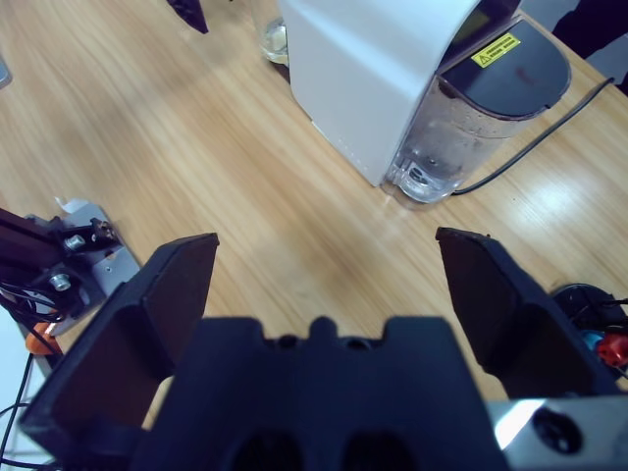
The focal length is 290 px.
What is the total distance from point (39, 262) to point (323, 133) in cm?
32.6

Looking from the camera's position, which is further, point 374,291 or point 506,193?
point 506,193

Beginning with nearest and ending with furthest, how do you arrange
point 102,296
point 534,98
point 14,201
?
1. point 534,98
2. point 102,296
3. point 14,201

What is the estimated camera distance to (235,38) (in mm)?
413

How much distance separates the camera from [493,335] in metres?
0.083

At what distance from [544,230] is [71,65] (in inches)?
26.10

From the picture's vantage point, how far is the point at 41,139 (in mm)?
357

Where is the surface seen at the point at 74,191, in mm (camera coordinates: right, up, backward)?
(-293, 69, -340)

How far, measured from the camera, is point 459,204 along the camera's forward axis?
361 mm

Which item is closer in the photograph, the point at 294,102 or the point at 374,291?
the point at 374,291

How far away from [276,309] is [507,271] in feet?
0.858

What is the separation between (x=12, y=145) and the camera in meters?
0.353

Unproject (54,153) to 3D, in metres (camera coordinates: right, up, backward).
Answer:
(-0.331, 0.119, -0.352)

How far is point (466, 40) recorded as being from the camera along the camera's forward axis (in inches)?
8.24

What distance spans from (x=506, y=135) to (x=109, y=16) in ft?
1.840

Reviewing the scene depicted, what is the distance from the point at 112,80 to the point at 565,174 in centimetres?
61.6

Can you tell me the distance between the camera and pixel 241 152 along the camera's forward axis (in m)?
0.364

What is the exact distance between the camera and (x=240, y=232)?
0.336 meters

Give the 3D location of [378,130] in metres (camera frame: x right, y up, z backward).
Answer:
(0.054, 0.115, -0.281)

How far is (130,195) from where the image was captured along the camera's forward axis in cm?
34.2

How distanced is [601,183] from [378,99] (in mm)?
349

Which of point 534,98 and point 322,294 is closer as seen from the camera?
point 534,98

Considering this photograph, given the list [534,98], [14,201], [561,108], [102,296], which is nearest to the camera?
[534,98]
